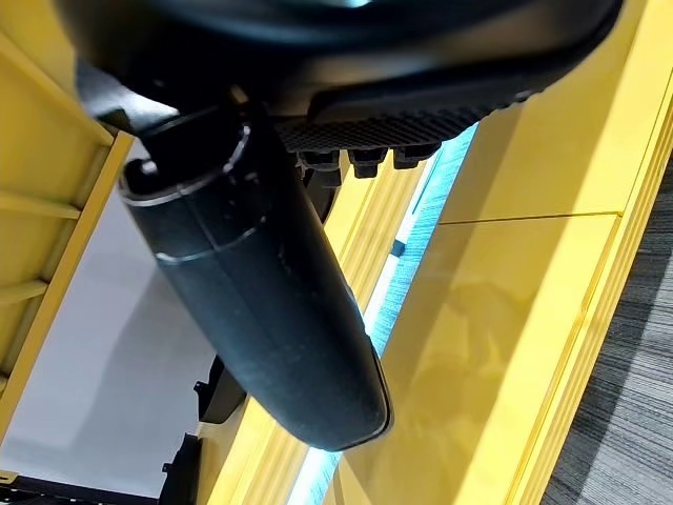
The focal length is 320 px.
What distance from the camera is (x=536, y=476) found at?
0.408 metres

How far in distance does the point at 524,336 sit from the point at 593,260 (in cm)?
14.6

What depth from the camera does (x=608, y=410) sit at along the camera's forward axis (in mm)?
571

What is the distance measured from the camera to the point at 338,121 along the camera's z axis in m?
0.066

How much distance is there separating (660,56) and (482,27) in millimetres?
740

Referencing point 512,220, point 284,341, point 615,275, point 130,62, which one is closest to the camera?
point 130,62

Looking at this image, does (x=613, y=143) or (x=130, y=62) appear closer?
(x=130, y=62)

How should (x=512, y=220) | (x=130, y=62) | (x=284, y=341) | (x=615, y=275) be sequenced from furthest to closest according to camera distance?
1. (x=512, y=220)
2. (x=615, y=275)
3. (x=284, y=341)
4. (x=130, y=62)

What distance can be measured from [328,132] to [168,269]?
0.045 metres

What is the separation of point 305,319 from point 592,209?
59.0cm

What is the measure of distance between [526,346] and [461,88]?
20.83 inches

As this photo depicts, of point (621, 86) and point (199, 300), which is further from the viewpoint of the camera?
point (621, 86)

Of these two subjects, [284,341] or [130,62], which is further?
[284,341]

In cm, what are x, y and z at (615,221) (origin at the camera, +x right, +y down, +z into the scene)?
(39.8, -5.7, 45.0)

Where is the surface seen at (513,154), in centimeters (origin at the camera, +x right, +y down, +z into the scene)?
(39.8, -24.0, 71.2)

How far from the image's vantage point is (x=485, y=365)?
21.06 inches

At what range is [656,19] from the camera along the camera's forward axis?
532 mm

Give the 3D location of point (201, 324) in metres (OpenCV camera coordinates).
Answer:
(-0.030, 0.014, 0.070)

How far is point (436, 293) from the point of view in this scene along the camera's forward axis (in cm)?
73.0

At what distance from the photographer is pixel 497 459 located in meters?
0.446

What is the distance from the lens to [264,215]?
2.40 inches

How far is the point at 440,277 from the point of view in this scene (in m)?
0.747
